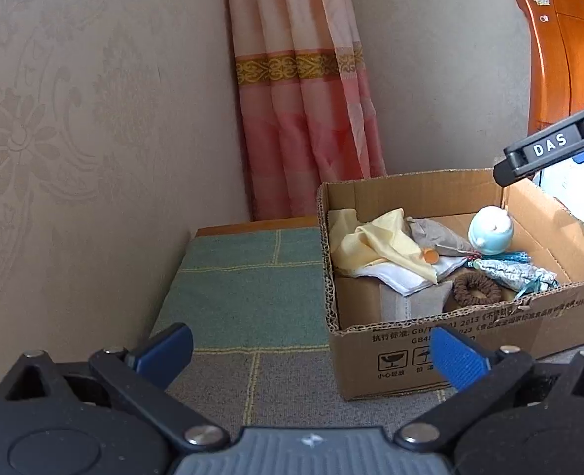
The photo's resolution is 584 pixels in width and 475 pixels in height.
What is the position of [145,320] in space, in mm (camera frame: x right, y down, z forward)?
(-157, 87, 364)

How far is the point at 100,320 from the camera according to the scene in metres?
0.286

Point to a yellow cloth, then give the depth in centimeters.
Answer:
(380, 239), 34.2 centimeters

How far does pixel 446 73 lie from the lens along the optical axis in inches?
42.49

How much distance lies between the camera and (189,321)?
13.90 inches

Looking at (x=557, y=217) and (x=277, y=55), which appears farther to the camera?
(x=277, y=55)

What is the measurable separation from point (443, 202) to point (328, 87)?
46.7cm

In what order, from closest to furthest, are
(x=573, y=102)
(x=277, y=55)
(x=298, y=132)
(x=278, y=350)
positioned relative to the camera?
(x=278, y=350)
(x=277, y=55)
(x=298, y=132)
(x=573, y=102)

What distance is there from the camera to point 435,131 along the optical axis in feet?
3.873

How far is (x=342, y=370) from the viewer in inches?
9.13

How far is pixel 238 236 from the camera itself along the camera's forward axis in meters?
0.485

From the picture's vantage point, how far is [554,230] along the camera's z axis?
1.037 feet

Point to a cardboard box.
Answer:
(479, 343)

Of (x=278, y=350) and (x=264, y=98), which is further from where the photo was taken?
(x=264, y=98)

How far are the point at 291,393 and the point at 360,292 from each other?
113mm

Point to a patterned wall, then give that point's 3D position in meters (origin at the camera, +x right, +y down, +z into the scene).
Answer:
[45,155], at (-0.187, -0.061, 0.227)

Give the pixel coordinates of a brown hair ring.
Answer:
(476, 288)

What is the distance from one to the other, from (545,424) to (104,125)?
14.67 inches

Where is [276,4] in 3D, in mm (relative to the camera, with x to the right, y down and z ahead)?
(-40, -511, 692)

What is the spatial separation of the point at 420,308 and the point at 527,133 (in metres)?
1.246

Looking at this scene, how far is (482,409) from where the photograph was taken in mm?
63

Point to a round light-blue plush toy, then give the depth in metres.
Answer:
(491, 232), 0.334 metres
